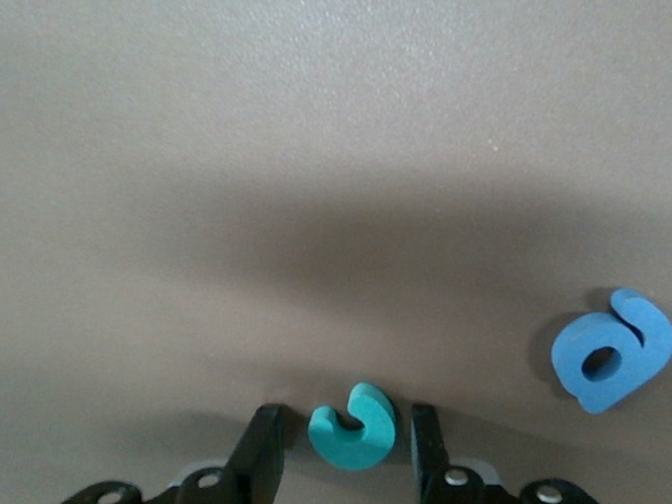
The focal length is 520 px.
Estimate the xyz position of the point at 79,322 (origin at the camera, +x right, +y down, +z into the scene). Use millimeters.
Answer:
(-76, 21, 161)

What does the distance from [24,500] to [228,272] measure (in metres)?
0.11

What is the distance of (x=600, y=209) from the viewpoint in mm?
136

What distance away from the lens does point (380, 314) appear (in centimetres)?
15.0

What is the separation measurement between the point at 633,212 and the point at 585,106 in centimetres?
3.2

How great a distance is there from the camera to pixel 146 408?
166mm

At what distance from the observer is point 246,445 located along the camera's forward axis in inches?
5.44

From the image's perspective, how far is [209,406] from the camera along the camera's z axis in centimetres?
16.4

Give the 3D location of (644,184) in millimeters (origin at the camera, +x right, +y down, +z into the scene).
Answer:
(83, -18, 133)

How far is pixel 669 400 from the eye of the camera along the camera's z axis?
0.15 meters

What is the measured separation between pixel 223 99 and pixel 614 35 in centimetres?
10.3

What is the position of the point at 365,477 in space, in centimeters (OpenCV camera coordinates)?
(1.0, 7.2, 16.5)

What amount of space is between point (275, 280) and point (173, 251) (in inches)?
1.19

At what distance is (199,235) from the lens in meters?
0.15

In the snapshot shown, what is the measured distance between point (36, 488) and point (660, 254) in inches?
8.09

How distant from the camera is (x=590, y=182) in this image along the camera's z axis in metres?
0.13

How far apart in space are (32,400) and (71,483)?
3.1 cm

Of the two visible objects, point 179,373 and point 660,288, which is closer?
point 660,288

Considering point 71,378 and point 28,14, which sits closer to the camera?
point 28,14

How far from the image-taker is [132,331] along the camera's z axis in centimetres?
16.0
